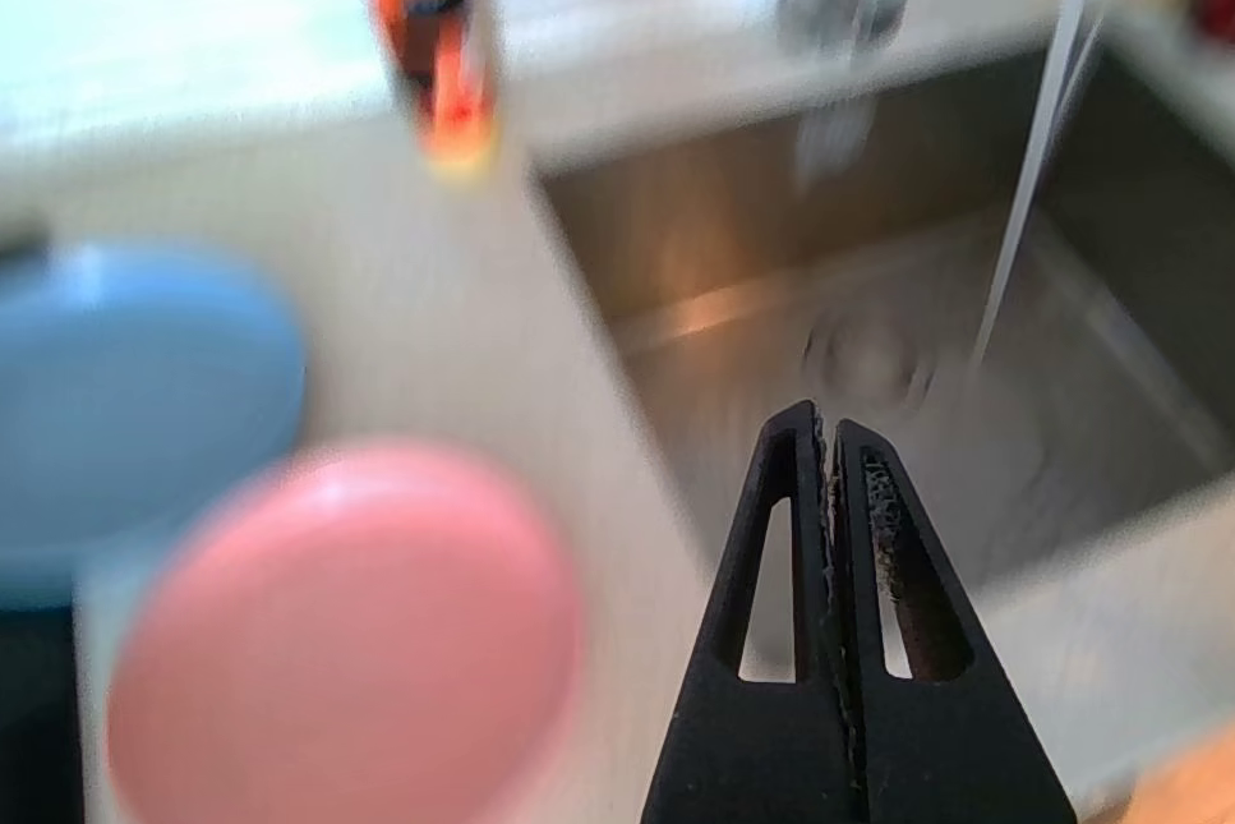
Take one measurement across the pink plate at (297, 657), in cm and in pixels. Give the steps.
Actual size ≈ 21.5 cm
Edges: (120, 655), (574, 661)
Size in the image = sqrt((574 - 120)^2 + (661 - 655)^2) = 454 px
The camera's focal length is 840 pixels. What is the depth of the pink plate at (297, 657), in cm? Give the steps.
Depth = focal length * actual size / size in the image = 840 * 21.5 / 454 = 39.8 cm
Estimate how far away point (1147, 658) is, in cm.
41.9
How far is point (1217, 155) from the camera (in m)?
0.640
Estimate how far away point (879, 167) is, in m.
0.695
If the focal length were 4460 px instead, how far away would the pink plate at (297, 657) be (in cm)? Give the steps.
Depth = focal length * actual size / size in the image = 4460 * 21.5 / 454 = 211.2 cm
